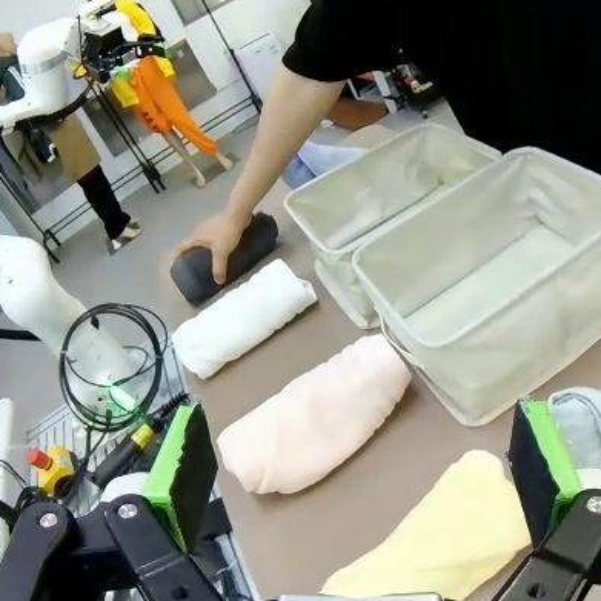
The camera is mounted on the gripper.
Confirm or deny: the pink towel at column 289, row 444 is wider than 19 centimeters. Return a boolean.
False
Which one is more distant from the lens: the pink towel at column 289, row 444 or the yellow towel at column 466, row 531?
The pink towel
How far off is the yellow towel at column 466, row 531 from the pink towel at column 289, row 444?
About 22.5 centimeters
